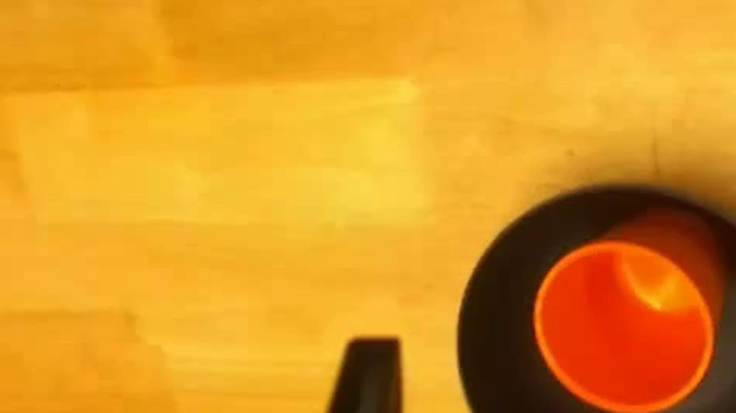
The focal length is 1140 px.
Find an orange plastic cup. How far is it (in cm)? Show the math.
Position in the image: (626, 307)
Opposite edges: (547, 366), (724, 277)
Span in pixels = sqrt((724 - 547)^2 + (366 - 277)^2) = 198 px
Real span: about 8.9 cm
Distance = focal length * real span / span in pixels = 1140 * 8.9 / 198 = 51.2 cm
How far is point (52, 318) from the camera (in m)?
0.738
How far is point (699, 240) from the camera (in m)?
0.519
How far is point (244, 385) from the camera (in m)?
0.699
